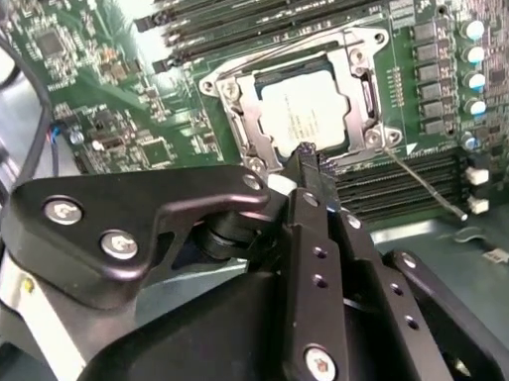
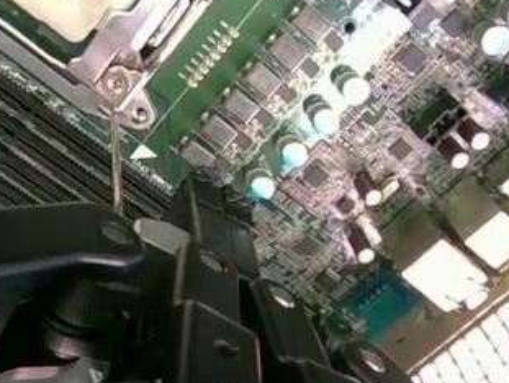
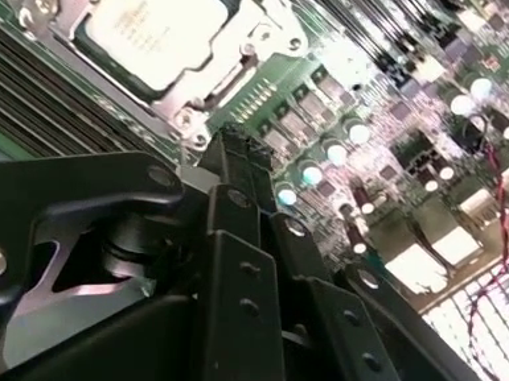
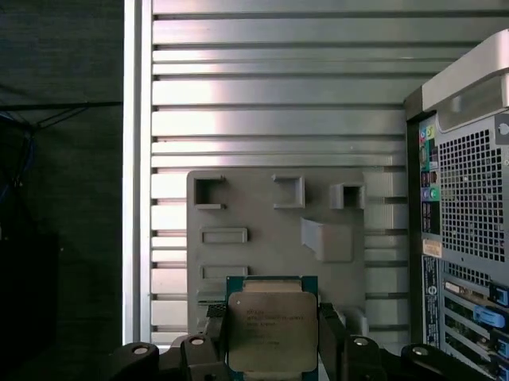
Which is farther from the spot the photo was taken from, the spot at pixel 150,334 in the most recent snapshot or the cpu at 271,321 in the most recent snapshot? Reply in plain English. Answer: Farther: the spot at pixel 150,334 in the most recent snapshot
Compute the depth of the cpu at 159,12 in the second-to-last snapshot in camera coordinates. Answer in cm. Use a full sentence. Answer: The camera is 19.1 cm from the cpu at 159,12 in the second-to-last snapshot.
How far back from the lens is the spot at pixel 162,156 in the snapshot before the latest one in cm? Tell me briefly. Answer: Close to 22.9 cm.
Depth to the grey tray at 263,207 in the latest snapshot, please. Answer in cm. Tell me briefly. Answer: Roughly 38.9 cm from the viewpoint.
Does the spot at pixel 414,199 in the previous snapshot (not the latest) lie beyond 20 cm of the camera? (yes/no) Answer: yes
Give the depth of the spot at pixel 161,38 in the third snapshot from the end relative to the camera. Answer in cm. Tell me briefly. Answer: Roughly 19.4 cm from the viewpoint.
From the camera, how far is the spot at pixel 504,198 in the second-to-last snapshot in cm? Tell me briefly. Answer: Its depth is about 23.4 cm.
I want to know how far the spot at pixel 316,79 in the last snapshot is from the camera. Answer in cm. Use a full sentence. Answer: The camera is 39.9 cm from the spot at pixel 316,79 in the last snapshot.
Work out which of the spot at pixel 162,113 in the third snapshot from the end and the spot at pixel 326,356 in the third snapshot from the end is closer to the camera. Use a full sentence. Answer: The closer one is the spot at pixel 326,356 in the third snapshot from the end.
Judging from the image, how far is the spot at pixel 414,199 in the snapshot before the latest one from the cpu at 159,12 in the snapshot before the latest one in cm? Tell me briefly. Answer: 14.1 cm or so.
